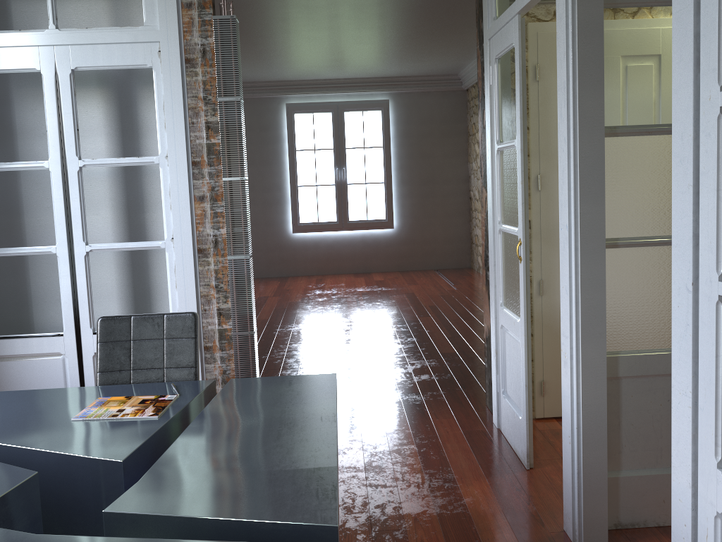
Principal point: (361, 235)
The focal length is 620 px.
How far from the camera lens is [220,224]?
10.5ft

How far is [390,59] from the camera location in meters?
8.12

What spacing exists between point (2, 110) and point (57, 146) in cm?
61

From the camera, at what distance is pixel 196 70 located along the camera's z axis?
3124 millimetres

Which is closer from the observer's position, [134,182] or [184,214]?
[184,214]

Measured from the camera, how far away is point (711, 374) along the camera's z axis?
1494mm

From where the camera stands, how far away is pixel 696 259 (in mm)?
1531

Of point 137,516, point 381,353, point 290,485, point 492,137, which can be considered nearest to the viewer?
point 137,516

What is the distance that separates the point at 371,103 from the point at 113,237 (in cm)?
652

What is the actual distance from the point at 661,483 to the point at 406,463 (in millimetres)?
1204

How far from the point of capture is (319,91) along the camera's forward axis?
953cm

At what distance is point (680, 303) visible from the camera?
5.23 feet

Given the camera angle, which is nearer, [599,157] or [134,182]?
[599,157]

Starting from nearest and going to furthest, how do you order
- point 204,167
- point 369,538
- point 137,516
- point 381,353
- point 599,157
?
point 137,516, point 599,157, point 369,538, point 204,167, point 381,353

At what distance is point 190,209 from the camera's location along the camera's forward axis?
3.18m

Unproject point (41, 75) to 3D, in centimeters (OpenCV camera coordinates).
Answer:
(-176, -89, 345)

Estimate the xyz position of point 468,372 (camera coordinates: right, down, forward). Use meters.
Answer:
(0.80, 1.01, 4.64)

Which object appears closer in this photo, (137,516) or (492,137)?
(137,516)

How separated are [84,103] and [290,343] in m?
2.96

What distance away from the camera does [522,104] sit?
9.60 feet

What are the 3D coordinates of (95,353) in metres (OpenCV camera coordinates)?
(-1.38, 0.61, 3.25)

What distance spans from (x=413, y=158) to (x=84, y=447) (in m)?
8.21

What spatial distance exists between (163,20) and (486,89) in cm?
174
